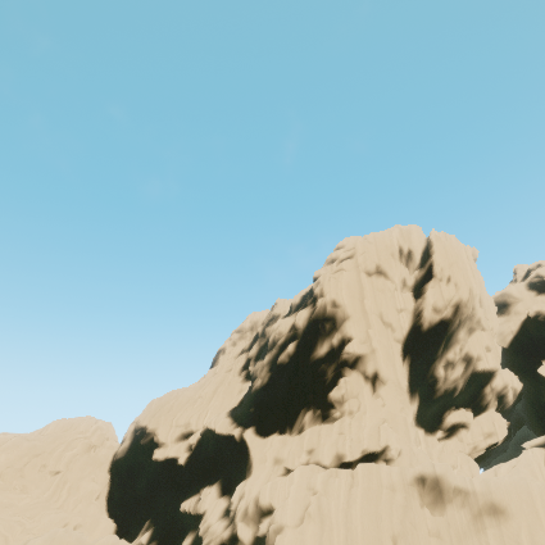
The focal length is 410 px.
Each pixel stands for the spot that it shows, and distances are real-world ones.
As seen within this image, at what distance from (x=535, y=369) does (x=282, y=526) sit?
32.2 metres

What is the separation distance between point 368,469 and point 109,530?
31.5m

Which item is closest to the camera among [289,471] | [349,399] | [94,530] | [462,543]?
[462,543]

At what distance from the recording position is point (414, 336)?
108 ft

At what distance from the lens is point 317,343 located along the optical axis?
1236 inches

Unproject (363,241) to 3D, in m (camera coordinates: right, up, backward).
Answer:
(7.92, 2.40, -35.74)

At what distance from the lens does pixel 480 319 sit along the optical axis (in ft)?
121

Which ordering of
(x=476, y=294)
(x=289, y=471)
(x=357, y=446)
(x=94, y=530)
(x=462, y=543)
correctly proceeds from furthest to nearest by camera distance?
(x=94, y=530) > (x=476, y=294) > (x=289, y=471) > (x=357, y=446) > (x=462, y=543)

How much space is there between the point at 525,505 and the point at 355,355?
13.3m

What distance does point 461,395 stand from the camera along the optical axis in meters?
36.8

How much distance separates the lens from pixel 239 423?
33836mm

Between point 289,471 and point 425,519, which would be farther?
point 289,471

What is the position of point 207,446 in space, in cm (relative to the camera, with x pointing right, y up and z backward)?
(-594, -1612, -3621)

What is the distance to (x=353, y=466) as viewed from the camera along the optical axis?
25077 mm

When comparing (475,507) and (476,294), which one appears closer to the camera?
(475,507)

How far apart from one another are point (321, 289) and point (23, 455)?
36.5 meters

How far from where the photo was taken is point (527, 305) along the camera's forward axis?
47122 millimetres

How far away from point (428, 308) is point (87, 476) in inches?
1537

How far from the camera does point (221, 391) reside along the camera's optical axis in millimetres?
43694

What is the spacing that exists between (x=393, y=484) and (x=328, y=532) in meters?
4.71

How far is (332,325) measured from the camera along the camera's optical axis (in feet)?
103

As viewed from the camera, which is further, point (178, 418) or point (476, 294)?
point (178, 418)

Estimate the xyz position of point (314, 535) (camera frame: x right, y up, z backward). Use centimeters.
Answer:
(226, -1407, -2056)
